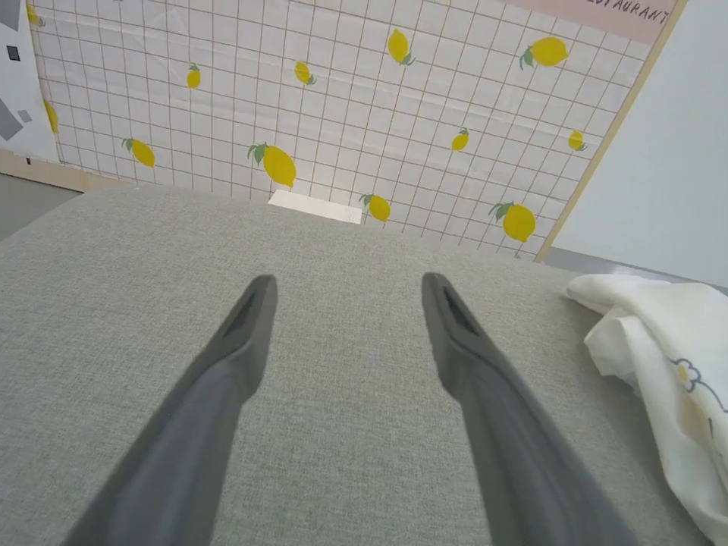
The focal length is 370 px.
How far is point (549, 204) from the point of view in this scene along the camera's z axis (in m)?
0.890

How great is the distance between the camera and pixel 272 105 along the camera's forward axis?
0.787 m

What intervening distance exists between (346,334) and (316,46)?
2.246 ft

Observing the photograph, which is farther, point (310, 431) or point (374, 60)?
point (374, 60)

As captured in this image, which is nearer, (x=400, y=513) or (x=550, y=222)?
(x=400, y=513)

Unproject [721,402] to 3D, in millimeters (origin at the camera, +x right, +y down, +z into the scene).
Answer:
(191, 69, 207)

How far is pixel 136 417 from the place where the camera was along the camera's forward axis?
0.579 feet

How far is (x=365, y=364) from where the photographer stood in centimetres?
23.7

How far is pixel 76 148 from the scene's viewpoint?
2.833 ft

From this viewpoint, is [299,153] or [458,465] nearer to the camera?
[458,465]

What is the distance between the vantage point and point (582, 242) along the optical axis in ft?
3.791

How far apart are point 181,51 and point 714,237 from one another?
1507 millimetres

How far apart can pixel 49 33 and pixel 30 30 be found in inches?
1.77

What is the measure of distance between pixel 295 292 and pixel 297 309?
1.9 centimetres

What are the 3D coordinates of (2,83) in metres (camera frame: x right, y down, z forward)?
(-0.855, -0.449, 0.768)

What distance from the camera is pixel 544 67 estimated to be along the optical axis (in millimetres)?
729

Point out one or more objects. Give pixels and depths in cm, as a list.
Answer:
- garment (700, 378): 21.6 cm
- lemon-patterned screen (320, 113): 79.4 cm

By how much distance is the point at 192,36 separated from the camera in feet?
2.339
